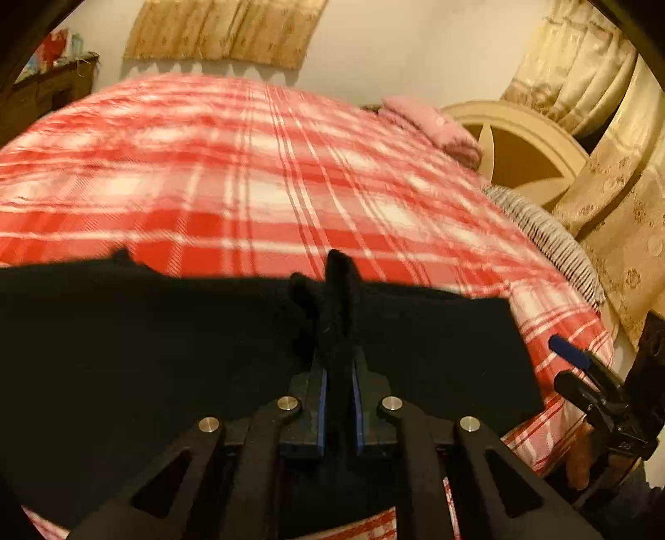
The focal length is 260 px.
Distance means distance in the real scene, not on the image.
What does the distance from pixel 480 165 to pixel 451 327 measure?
1467 millimetres

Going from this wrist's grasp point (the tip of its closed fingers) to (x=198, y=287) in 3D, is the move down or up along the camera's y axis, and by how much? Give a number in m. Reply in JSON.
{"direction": "up", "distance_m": 0.034}

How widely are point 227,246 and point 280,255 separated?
4.3 centimetres

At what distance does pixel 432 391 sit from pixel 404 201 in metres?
0.305

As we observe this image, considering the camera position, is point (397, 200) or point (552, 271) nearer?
point (397, 200)

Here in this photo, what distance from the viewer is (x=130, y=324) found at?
0.316 feet

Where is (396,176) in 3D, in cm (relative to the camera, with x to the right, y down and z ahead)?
(11.7, -20.9, 44.7)

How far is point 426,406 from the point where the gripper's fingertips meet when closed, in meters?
0.069

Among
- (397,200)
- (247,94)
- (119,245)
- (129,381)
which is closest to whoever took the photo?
(129,381)

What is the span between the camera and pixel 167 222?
169mm

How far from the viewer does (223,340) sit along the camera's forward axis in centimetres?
11.4

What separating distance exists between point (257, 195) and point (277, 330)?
6.61 inches

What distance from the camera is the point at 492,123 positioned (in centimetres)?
106.1

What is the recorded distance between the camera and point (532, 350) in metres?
0.230

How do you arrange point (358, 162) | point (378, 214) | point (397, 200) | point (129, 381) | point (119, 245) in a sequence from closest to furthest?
point (129, 381)
point (119, 245)
point (378, 214)
point (397, 200)
point (358, 162)

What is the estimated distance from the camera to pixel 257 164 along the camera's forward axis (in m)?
0.284

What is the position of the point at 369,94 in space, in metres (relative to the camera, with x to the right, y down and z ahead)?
(0.306, -1.720, 1.813)

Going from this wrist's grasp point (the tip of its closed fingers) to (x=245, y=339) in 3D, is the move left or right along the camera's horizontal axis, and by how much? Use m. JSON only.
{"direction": "left", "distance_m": 0.044}

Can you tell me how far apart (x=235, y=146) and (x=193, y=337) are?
0.999 feet

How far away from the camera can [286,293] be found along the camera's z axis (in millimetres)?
138

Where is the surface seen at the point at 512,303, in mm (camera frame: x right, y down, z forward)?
(234, 23, 279)

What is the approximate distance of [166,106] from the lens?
1.165 ft

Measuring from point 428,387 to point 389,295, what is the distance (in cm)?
6.7

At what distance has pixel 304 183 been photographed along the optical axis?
293 mm

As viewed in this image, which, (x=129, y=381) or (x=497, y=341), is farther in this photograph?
(x=497, y=341)

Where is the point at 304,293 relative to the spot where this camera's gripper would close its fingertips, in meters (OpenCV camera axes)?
(-0.016, -0.031, 0.007)

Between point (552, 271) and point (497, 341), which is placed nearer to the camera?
point (497, 341)
